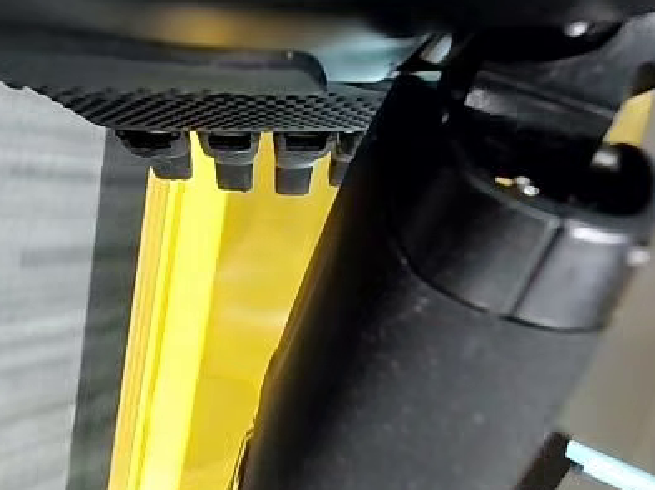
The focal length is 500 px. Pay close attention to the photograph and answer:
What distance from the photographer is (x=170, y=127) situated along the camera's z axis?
10.7 cm

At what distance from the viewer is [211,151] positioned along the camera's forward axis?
0.166 meters

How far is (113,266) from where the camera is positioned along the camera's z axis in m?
0.799

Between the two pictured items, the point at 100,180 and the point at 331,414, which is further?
the point at 100,180

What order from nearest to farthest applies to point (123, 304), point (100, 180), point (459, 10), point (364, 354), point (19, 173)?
1. point (459, 10)
2. point (364, 354)
3. point (19, 173)
4. point (100, 180)
5. point (123, 304)

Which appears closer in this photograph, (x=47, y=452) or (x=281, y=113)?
(x=281, y=113)

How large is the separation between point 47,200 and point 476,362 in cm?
74.0

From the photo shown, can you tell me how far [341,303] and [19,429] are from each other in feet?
2.835

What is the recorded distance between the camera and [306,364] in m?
0.080

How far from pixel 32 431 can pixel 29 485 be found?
3.83 inches

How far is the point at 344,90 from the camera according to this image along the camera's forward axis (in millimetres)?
83

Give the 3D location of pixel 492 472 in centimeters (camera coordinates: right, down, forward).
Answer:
(2.4, 3.3, 8.0)

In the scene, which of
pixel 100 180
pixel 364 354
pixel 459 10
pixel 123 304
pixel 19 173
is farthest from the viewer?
pixel 123 304

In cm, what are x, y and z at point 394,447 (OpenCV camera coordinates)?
(1.0, 3.0, 7.9)

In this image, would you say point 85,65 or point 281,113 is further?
point 281,113

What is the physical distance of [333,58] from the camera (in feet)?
0.206

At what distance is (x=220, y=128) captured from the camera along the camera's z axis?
0.352 feet

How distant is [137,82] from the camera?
6.8cm

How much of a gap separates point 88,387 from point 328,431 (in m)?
0.870

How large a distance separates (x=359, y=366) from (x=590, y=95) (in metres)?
0.045

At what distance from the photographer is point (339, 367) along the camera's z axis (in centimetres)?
7.5

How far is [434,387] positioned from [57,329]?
809 millimetres

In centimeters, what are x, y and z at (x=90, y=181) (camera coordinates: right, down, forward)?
(-35.4, -9.4, 72.0)
